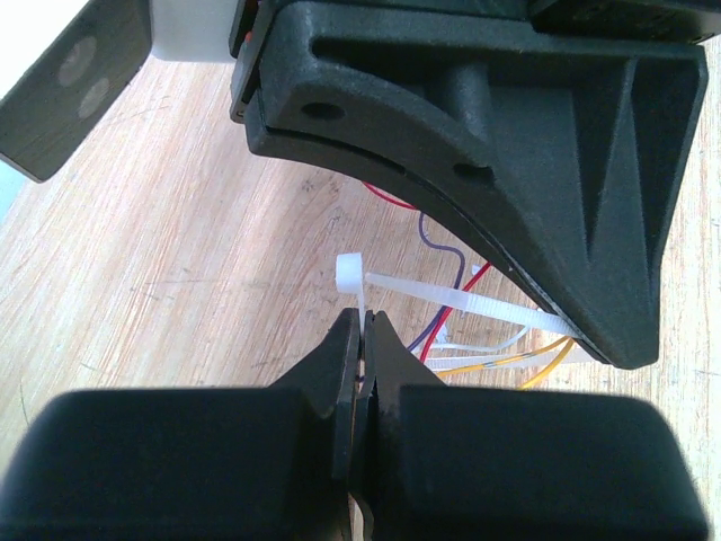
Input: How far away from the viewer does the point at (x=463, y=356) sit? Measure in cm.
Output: Around 20.5 cm.
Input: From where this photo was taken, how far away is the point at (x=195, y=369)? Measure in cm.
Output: Around 26.7 cm.
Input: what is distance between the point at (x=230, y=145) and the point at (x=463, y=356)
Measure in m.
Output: Around 0.236 m.
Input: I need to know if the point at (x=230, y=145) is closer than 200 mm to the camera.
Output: No.
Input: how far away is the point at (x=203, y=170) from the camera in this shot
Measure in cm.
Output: Around 33.5 cm.
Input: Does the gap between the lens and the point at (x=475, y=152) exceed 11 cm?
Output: No.
